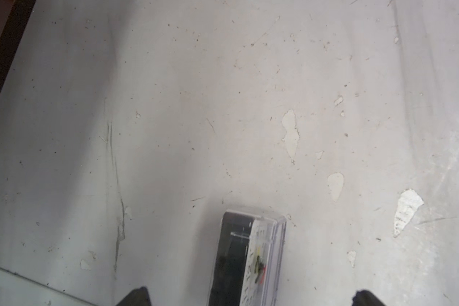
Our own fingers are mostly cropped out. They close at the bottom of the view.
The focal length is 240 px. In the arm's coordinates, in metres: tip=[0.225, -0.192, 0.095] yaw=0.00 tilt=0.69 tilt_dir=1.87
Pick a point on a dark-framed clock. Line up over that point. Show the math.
Dark-framed clock: at (235, 253)
Spot straight below the gripper: (273, 277)
Offset right in the picture ≈ -0.014 m
Offset up in the picture ≈ 0.014 m
Picture right, in the arm's axes = (cos(yaw), sin(yaw)) = (cos(0.00), sin(0.00)) = (1.000, 0.000)
Picture up, in the arm's axes = (-sin(yaw), cos(yaw)) = (0.000, 1.000)
Move = offset right × picture right + offset up × picture up = -0.014 × (1.000, 0.000) + 0.014 × (0.000, 1.000) = (-0.014, 0.014) m
Target = tip + move = (0.225, -0.192) + (-0.014, 0.014) = (0.211, -0.178) m
Distance to move = √((-0.014)² + 0.014²) = 0.01980 m
Lined up before moving (within 0.02 m)? 0.01980 < 0.02, so yes
